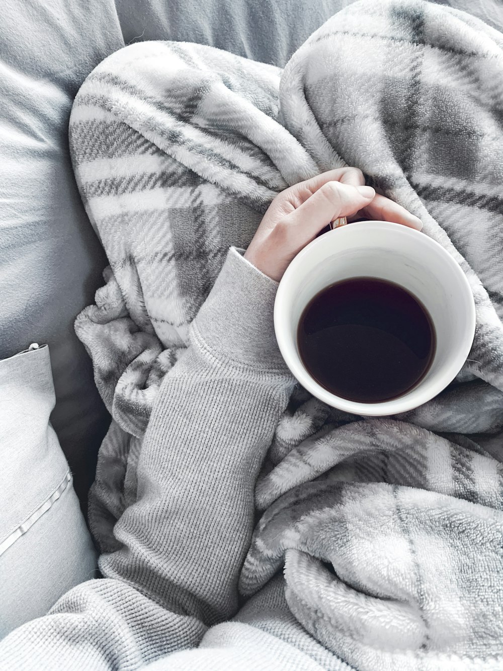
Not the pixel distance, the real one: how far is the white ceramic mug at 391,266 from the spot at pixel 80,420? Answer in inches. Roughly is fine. Somewhere around 9 in.
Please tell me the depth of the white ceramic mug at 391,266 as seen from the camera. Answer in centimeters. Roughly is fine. Its depth is about 32 cm.
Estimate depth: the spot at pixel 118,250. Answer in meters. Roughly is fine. Looks like 0.39 m.
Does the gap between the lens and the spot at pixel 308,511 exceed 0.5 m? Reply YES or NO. NO
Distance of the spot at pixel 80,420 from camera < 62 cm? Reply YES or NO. YES
